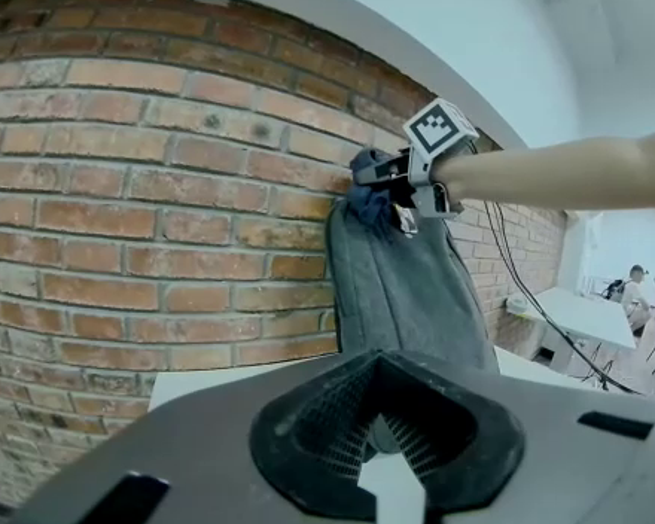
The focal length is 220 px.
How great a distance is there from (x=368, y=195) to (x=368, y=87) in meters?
0.281

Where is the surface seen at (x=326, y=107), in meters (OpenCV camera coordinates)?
(-0.012, -0.303, 0.390)

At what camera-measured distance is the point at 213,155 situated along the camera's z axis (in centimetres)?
34.0

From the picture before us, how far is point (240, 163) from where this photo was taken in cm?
35.9

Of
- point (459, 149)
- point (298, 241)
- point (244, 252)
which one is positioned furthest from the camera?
point (298, 241)

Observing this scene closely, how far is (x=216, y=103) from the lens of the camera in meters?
0.319

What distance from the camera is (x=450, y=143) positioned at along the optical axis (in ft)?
0.758

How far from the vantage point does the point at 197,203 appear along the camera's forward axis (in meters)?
0.347

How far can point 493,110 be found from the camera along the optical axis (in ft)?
1.341

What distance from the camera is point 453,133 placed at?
0.738 ft

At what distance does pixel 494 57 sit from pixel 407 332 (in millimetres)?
738

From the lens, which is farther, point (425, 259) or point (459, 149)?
point (425, 259)

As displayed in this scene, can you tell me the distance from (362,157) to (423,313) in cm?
27.3

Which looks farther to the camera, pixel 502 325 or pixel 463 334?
pixel 502 325

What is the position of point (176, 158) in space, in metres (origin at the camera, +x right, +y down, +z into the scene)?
(-0.249, -0.158, 0.319)

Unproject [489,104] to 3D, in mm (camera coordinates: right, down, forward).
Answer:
(393, -401, 393)

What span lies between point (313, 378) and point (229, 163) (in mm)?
375

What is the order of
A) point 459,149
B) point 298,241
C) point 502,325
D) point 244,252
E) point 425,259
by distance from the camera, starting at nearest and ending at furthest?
point 459,149 → point 425,259 → point 244,252 → point 298,241 → point 502,325

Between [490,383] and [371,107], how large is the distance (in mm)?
529

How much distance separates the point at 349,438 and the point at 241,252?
35.5cm

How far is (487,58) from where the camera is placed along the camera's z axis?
34.6cm

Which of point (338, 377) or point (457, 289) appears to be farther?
point (457, 289)

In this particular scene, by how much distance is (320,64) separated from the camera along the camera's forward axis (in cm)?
36.0
